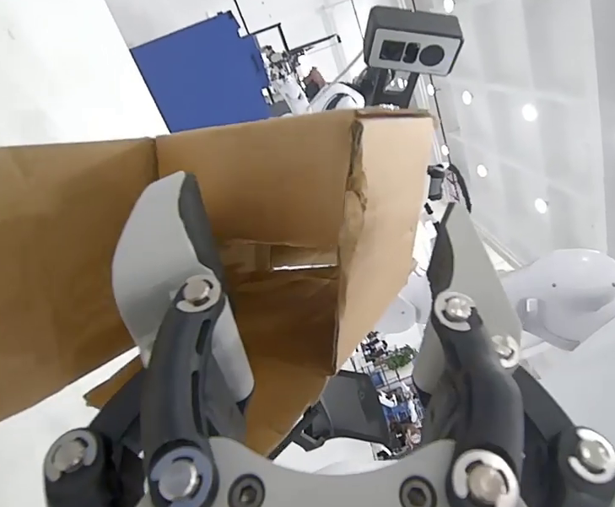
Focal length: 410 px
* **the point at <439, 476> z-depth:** 6.5 centimetres
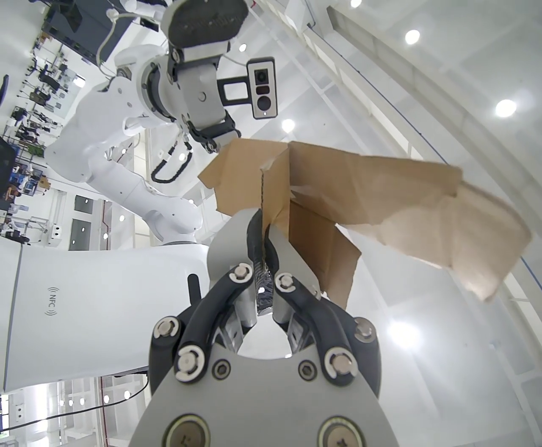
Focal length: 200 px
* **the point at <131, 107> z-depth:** 27.3 centimetres
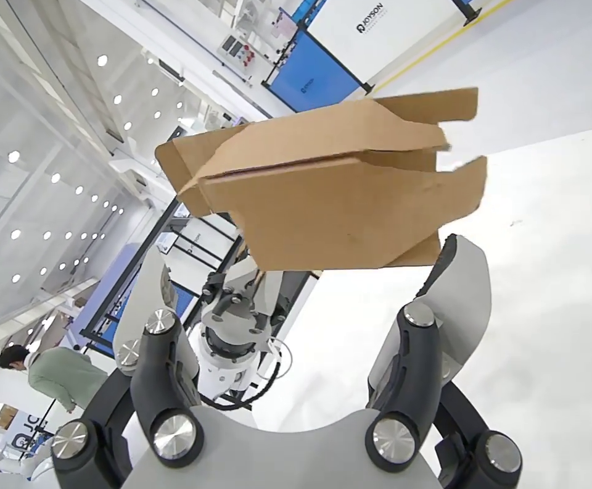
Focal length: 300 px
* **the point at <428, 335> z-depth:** 8.0 centimetres
